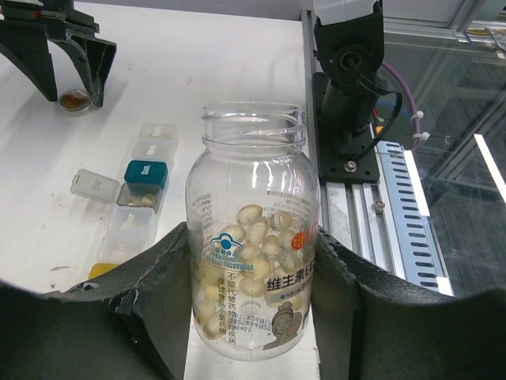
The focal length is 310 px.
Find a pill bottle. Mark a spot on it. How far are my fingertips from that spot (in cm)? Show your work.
Where the fingertips would meet: pixel (253, 230), depth ≈ 14.9 cm
Pill bottle: pixel (254, 186), depth ≈ 9.7 cm
Ahead = object depth - fingertip depth = 9.7 - 14.9 = -5.2 cm
Right of the fingertips ≈ 0.0 cm
Down from the fingertips ≈ -2.0 cm
Total distance = sqrt(ahead^2 + right^2 + down^2) = sqrt((-5.2)^2 + 0.0^2 + (-2.0)^2) = 5.6 cm
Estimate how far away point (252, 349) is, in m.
0.115
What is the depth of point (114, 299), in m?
0.061
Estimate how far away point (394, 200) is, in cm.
34.6
